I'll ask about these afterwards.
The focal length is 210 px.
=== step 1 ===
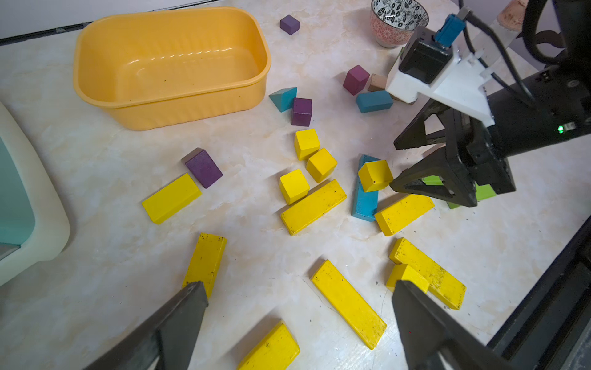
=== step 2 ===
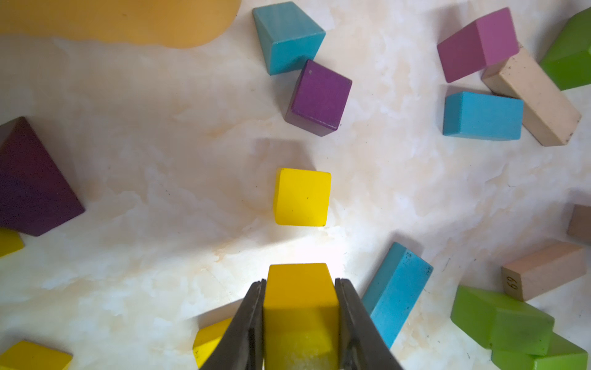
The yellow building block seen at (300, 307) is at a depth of 77 millimetres.
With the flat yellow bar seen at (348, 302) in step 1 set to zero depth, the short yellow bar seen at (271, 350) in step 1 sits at -36 millimetres.
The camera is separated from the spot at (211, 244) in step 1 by 240 millimetres.
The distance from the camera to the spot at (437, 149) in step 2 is 168 millimetres.
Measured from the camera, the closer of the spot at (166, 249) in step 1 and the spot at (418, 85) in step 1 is the spot at (418, 85) in step 1.
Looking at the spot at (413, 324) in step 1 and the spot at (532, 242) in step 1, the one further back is the spot at (532, 242) in step 1.
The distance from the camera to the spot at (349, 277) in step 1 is 258 millimetres.
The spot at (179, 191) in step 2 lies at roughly 132 millimetres from the camera.
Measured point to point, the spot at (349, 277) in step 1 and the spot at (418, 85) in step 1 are 211 millimetres apart.
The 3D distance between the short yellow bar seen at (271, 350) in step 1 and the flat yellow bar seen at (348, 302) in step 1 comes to 92 millimetres.
